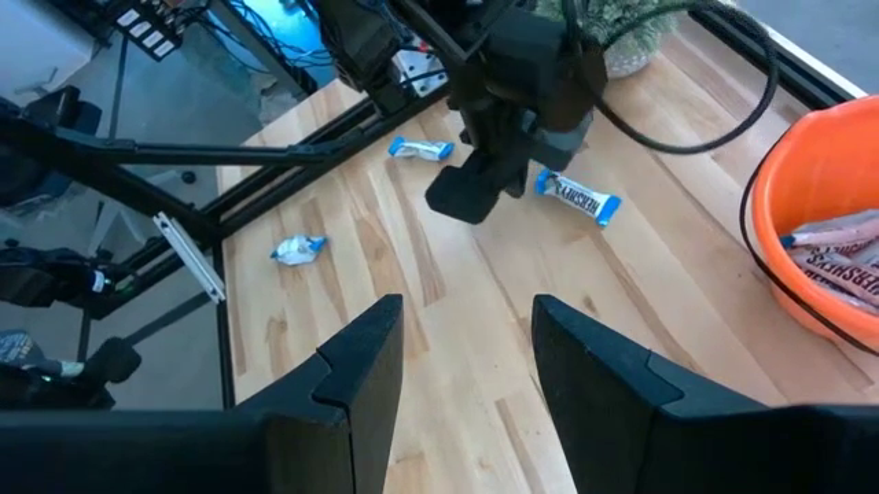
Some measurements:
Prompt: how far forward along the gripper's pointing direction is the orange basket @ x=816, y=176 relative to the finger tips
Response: 23.1 cm

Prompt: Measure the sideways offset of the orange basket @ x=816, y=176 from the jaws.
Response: 27.1 cm right

